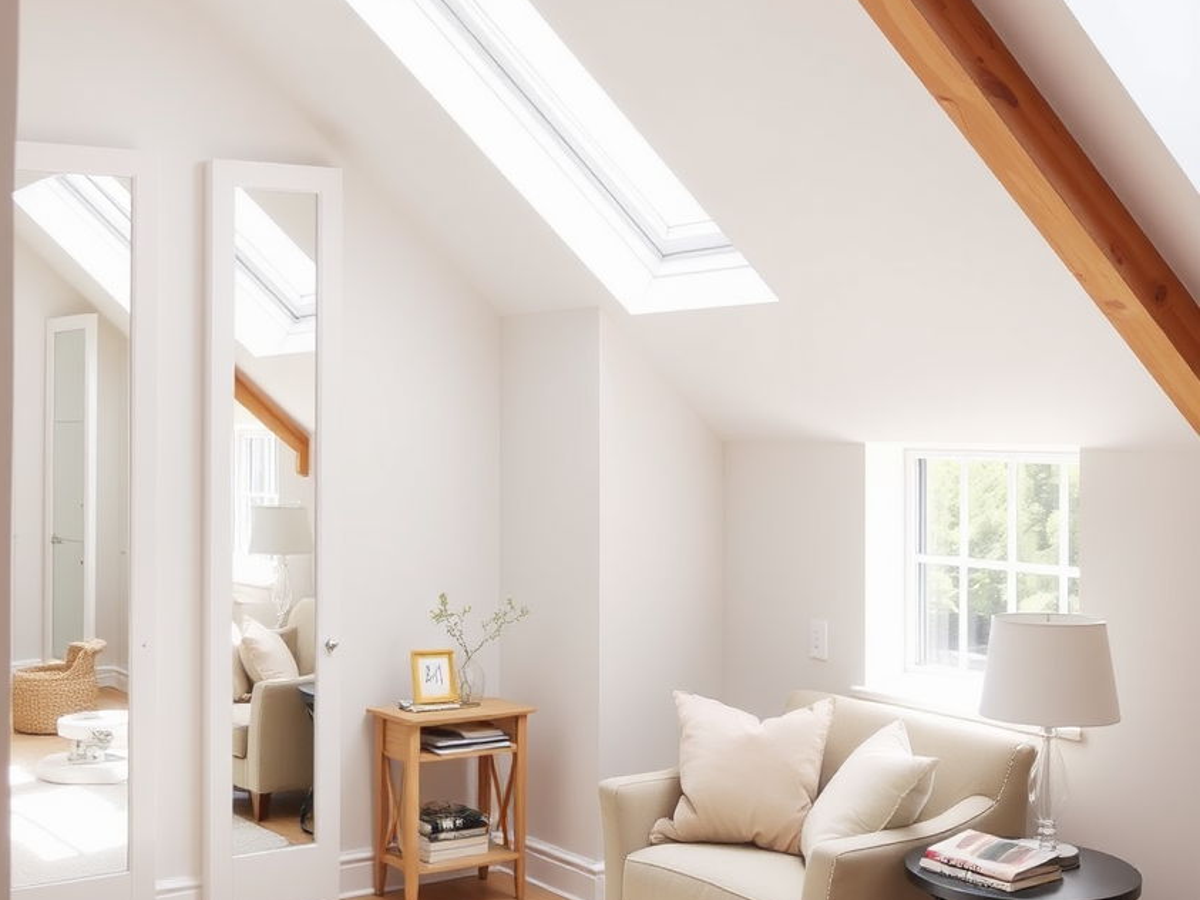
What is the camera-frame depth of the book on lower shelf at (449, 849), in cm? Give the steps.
Opposite edges: (417, 849), (489, 846)
Physical size parallel to the image plane: about 22.6 cm
Size in pixels = sqrt((489 - 417)^2 + (849 - 846)^2) = 72 px
Focal length: about 1610 px
Depth = focal length * physical size / size in pixels = 1610 * 22.6 / 72 = 505.4 cm
